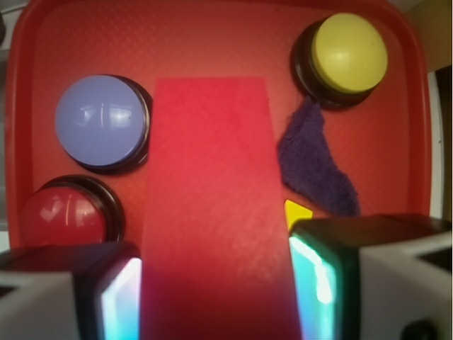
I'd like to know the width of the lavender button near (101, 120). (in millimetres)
72 millimetres.
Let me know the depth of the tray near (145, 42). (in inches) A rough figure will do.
8 inches.
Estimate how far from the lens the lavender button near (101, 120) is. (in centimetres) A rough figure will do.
18 centimetres.
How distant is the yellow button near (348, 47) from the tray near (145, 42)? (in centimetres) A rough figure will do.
18 centimetres.
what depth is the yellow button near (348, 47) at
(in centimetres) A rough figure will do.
18 centimetres.
